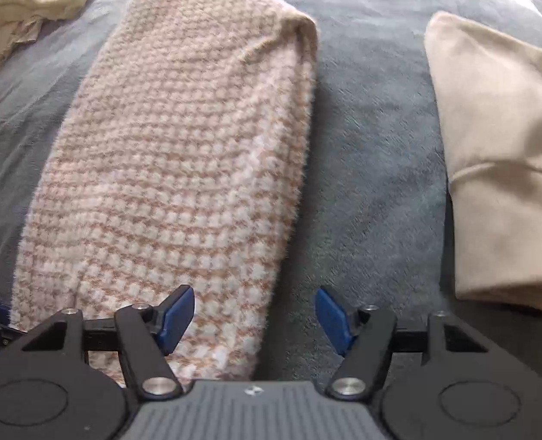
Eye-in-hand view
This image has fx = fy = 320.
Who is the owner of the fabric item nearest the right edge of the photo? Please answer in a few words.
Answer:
Cannot be determined from the photo.
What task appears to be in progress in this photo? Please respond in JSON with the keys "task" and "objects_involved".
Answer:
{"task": "handling or folding fabric items", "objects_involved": ["fabric items", "two-fingered gripper"]}
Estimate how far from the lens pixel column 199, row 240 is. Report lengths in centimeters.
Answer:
~22.0 centimeters
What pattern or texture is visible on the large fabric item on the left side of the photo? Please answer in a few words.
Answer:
A small pinkish-brown and white check.
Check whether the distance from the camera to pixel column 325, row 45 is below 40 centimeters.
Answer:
yes
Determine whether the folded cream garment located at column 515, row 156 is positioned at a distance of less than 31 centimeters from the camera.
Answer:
yes
